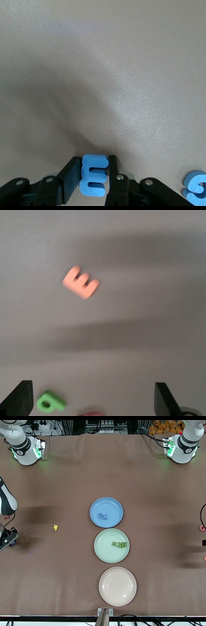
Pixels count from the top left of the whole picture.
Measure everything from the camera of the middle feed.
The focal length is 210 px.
What's the depth of the green letter at 49,402 in this frame?
A: 261 mm
B: 160 mm
A
How much jaw opening does the green letter at 49,402 require?
34 mm
